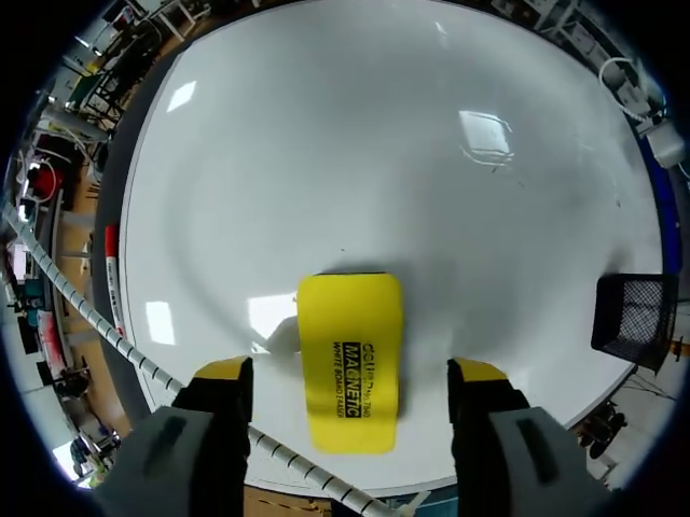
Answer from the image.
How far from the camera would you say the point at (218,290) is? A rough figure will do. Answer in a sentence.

Seen from the camera, the point at (218,290) lies at a depth of 13 cm.

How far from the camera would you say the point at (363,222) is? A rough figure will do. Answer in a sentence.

Seen from the camera, the point at (363,222) lies at a depth of 13 cm.

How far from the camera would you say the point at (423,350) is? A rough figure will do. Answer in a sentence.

Seen from the camera, the point at (423,350) lies at a depth of 12 cm.

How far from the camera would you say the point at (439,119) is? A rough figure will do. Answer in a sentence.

Seen from the camera, the point at (439,119) lies at a depth of 13 cm.

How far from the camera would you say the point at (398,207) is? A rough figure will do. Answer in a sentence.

Seen from the camera, the point at (398,207) lies at a depth of 13 cm.

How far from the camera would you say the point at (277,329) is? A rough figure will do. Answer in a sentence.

Seen from the camera, the point at (277,329) lies at a depth of 13 cm.

